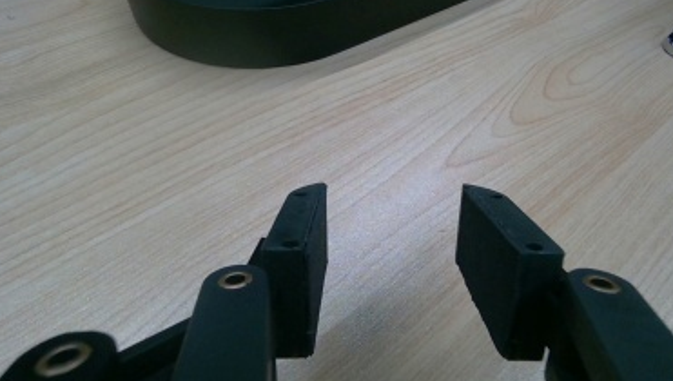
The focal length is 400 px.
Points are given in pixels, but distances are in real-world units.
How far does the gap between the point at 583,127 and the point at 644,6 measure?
153 millimetres

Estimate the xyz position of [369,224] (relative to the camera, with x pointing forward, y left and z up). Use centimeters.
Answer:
(14.7, -1.2, -1.3)

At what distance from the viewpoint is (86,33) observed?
8.70 inches

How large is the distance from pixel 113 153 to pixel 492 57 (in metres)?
0.194

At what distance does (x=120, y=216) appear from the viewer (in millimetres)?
148

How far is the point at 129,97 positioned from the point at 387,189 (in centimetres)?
12.9

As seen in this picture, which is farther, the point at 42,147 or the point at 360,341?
the point at 42,147

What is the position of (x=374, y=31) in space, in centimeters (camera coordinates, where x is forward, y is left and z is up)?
(22.1, -2.2, 8.9)

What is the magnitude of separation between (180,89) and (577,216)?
0.605 feet

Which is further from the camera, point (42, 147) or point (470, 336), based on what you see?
point (42, 147)

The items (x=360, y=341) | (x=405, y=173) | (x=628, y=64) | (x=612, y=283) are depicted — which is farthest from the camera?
(x=628, y=64)

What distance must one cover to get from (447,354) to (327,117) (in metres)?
0.113

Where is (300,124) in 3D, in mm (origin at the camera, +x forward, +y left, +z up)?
(179, 16, 30)

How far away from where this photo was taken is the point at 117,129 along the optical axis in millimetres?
176

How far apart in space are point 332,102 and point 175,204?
0.084 m

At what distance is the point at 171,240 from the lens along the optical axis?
0.465 feet

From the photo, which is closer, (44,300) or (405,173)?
(44,300)

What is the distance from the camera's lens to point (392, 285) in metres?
0.132

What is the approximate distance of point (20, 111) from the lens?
0.596 feet

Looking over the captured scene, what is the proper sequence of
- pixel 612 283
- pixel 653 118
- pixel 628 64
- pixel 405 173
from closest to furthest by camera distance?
1. pixel 612 283
2. pixel 405 173
3. pixel 653 118
4. pixel 628 64

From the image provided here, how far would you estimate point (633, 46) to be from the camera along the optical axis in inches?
8.88

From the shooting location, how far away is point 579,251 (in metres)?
0.140

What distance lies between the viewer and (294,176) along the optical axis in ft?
0.526
